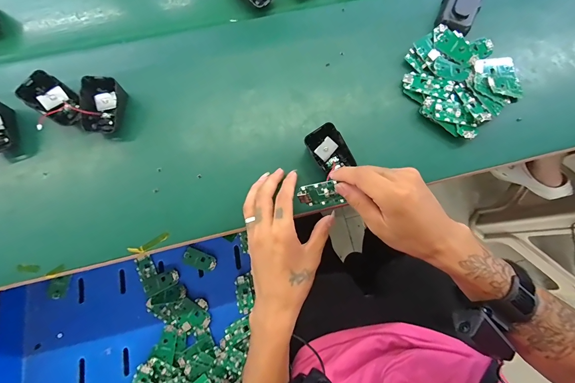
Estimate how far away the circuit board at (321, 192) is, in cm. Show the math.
Edge pixels: (296, 193), (345, 201)
Real size ≈ 5.6 cm
Apparent size = √((345 - 296)² + (201 - 193)²) = 50 px
Focal length ≈ 290 px
Distance = focal length × real size / apparent size = 290 × 5.6 / 50 = 32.5 cm
